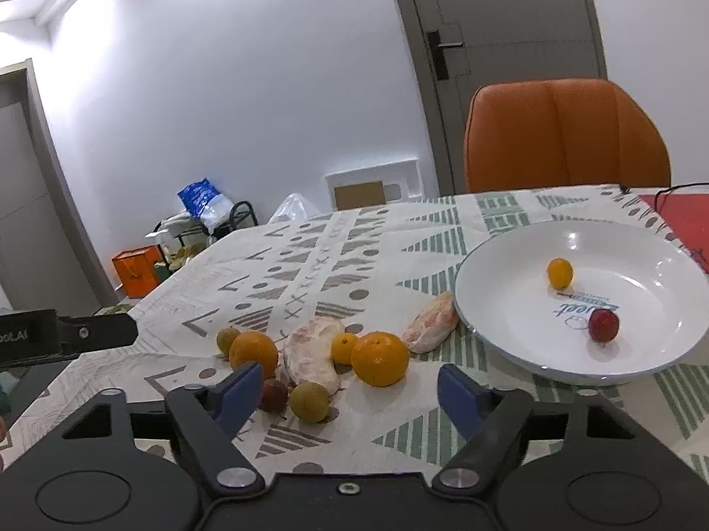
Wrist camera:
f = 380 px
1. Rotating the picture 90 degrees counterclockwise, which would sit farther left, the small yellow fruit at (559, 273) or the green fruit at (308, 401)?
the small yellow fruit
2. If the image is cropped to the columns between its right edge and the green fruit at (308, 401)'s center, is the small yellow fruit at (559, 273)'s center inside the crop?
yes
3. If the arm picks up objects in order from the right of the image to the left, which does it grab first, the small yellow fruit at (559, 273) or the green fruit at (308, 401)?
the small yellow fruit
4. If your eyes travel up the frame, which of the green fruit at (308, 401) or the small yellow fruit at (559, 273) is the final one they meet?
the small yellow fruit
